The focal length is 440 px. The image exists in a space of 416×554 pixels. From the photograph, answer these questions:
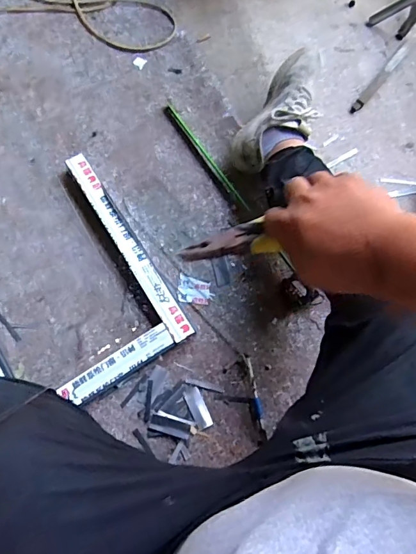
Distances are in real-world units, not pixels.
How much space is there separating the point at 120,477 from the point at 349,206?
0.322 meters

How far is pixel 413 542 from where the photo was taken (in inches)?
11.80

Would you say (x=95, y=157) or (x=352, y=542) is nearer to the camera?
(x=352, y=542)

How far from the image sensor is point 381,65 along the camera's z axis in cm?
110.0

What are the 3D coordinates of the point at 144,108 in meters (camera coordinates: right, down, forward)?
(-0.154, -0.408, 1.054)

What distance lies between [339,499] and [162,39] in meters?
1.137

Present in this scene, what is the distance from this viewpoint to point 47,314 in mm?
894

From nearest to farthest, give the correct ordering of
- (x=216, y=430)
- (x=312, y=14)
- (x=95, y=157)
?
(x=216, y=430)
(x=95, y=157)
(x=312, y=14)

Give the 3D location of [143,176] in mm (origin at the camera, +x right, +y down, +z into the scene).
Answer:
(-149, -232, 1010)

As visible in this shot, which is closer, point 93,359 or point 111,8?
point 93,359

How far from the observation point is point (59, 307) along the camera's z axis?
897 millimetres

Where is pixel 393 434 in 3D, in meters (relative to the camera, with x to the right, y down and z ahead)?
(0.206, 0.175, 0.484)

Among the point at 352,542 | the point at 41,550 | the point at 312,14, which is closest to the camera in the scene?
the point at 352,542

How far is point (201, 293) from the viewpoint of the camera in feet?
3.001

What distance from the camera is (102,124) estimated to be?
1.038 metres

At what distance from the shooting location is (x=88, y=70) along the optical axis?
1.087 meters

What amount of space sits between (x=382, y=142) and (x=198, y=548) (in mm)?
964

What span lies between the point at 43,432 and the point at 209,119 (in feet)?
2.845

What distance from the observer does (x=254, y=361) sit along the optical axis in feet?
2.895

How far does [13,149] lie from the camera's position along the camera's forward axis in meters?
1.017

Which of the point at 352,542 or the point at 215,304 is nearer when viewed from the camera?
the point at 352,542

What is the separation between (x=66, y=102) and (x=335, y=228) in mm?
913

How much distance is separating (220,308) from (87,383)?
0.300m
